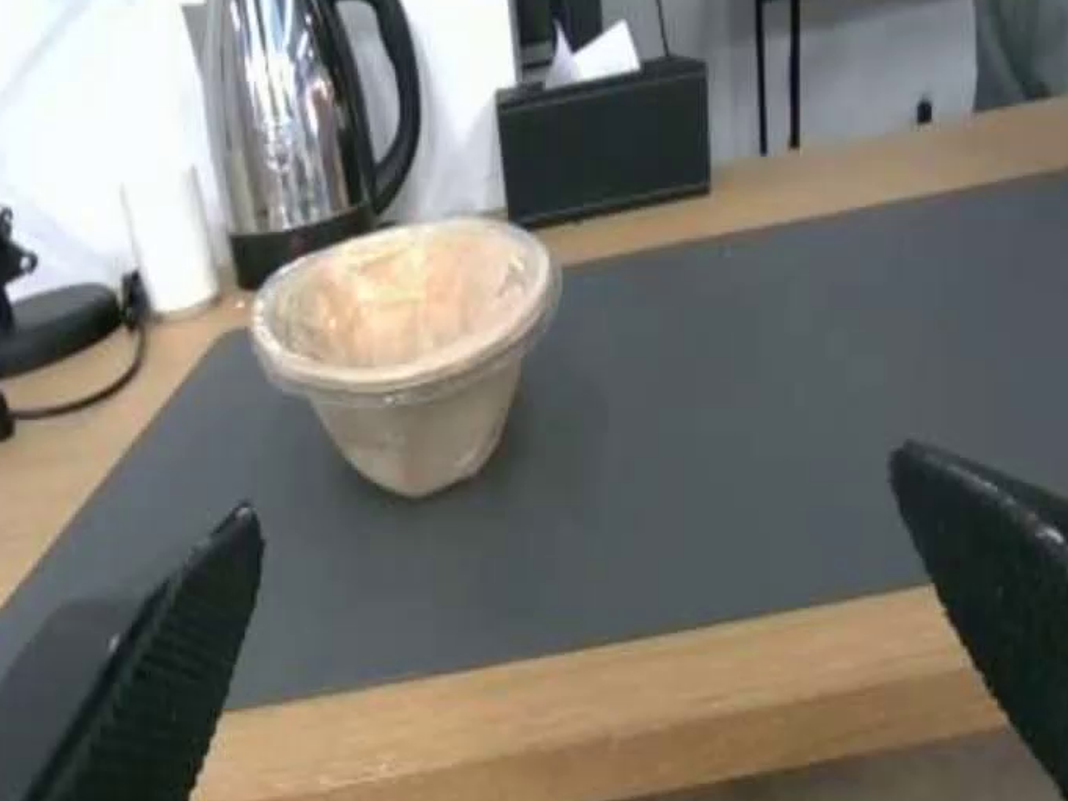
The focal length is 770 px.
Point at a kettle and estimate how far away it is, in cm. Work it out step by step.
Location: (301, 179)
Edges: (206, 119), (420, 86)
Apparent span = sqrt((420 - 206)^2 + (119 - 86)^2) = 217 px
Physical span: about 20.2 cm
Depth = focal length * physical span / apparent span = 770 * 20.2 / 217 = 71.7 cm
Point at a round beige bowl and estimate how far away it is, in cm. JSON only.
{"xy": [400, 328], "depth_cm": 45.4}
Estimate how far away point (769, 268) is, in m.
0.524
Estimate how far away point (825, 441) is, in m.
0.331
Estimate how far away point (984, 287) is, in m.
0.429
